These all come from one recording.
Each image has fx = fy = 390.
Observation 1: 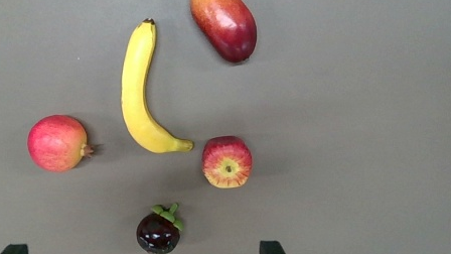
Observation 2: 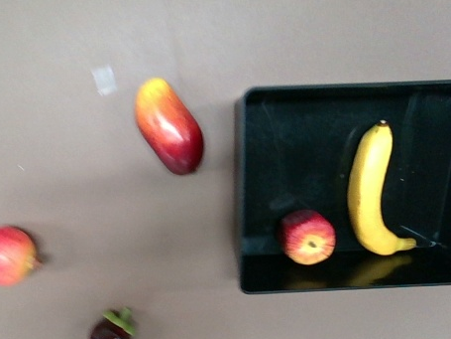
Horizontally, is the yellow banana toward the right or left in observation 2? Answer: right
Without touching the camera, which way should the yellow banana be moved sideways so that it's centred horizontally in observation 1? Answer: right
